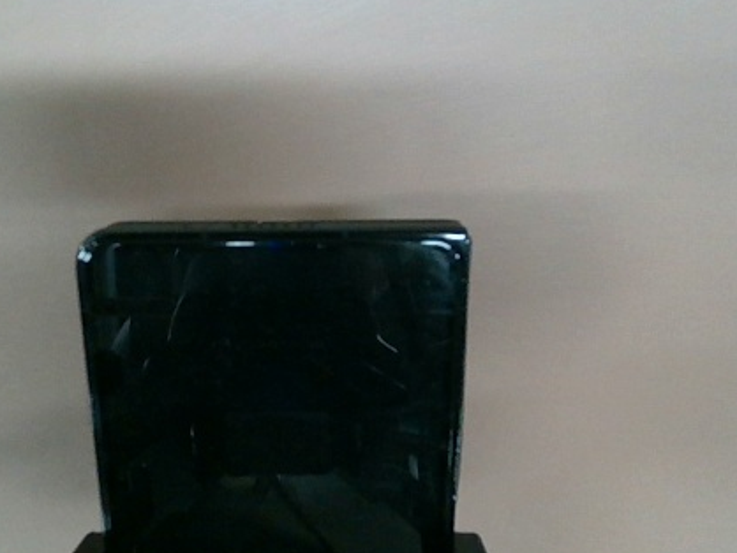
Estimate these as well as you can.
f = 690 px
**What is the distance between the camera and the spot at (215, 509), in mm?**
~123 millimetres

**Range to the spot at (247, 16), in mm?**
~150 millimetres

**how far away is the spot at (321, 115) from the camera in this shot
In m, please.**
~0.161 metres

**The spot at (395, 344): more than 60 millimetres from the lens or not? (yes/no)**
yes

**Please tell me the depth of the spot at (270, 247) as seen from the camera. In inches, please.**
~4.5 inches

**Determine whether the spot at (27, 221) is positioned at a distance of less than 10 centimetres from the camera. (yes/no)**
no

